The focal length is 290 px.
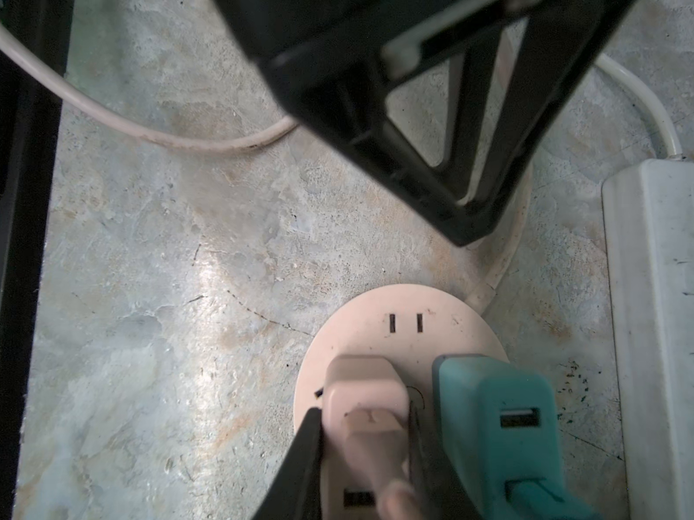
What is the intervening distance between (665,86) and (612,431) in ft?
0.713

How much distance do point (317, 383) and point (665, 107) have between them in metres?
0.279

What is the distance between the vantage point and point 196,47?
0.607 ft

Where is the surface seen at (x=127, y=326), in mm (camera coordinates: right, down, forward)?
(-113, 32, 160)

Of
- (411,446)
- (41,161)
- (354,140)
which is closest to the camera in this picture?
(354,140)

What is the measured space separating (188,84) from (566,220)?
0.241 m

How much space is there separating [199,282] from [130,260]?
38mm

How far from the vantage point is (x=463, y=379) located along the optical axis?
98 mm

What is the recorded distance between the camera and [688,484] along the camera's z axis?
12.4cm

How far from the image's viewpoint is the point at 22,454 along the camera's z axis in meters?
0.151

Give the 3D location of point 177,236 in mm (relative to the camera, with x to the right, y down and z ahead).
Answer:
(-92, -12, 168)

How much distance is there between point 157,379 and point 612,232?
26.1cm

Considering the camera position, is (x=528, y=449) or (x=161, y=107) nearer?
(x=528, y=449)

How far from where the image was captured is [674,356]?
133mm

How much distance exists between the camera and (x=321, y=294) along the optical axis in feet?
0.537

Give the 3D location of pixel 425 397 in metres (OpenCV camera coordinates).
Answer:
(0.034, 0.055, 0.126)

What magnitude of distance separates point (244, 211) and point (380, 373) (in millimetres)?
119

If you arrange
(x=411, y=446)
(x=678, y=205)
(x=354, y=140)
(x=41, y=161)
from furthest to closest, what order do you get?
(x=41, y=161) → (x=678, y=205) → (x=411, y=446) → (x=354, y=140)

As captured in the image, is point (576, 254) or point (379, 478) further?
point (576, 254)

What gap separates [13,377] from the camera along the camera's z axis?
0.158 m

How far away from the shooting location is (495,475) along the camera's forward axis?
0.274 feet

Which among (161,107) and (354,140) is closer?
(354,140)

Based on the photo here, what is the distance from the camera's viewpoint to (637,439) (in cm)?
14.4
